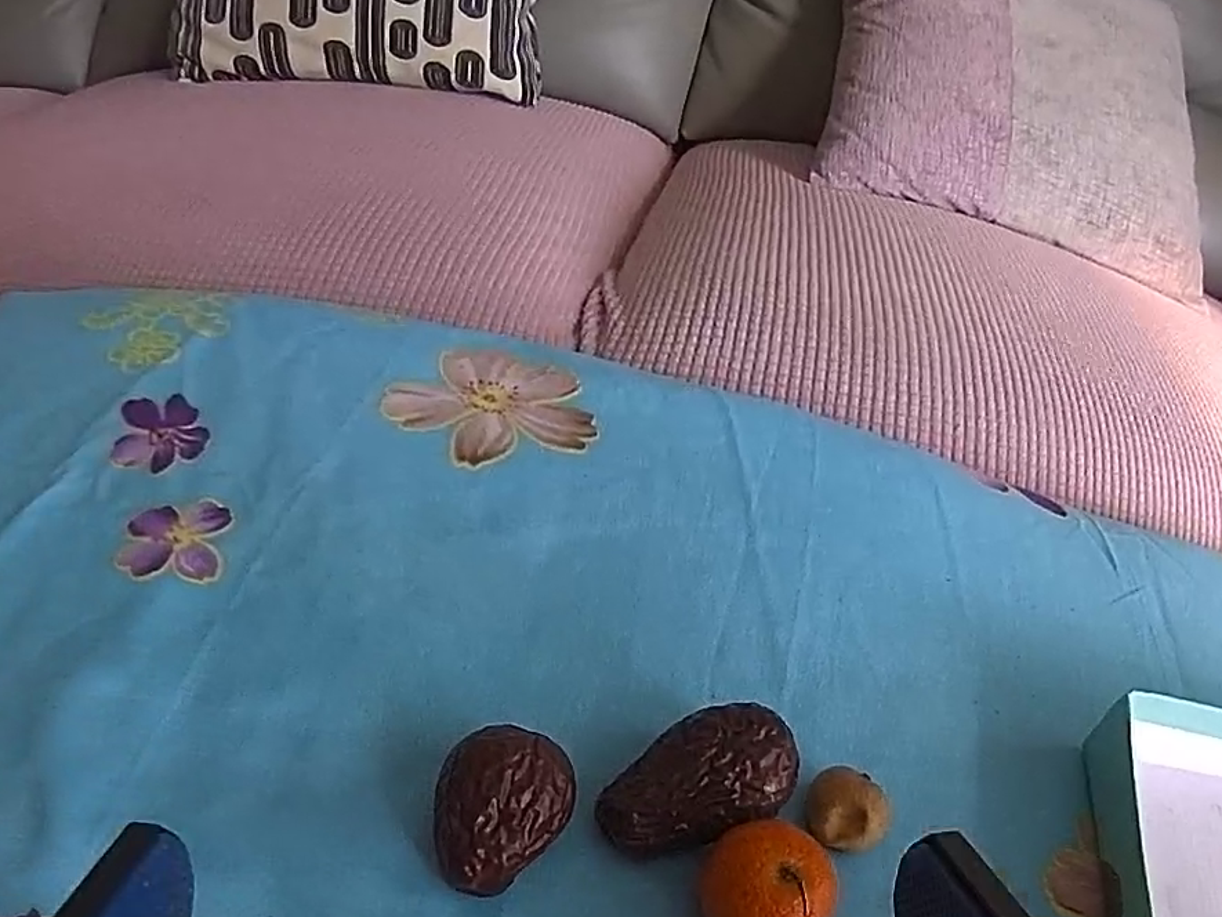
Which sideways nudge to the dark wrinkled fruit at (503,783) is the risky one with the small brown fruit at (848,808) nearby, left or right from the camera's view?
Answer: right
If the dark wrinkled fruit at (503,783) had been mistakenly moved to exactly where the small brown fruit at (848,808) is, which way would it need to go back in the image, right or left?
Answer: left
Does the part of the pink cover at (954,334) lie within pixel columns 0 to width / 2?
Answer: no
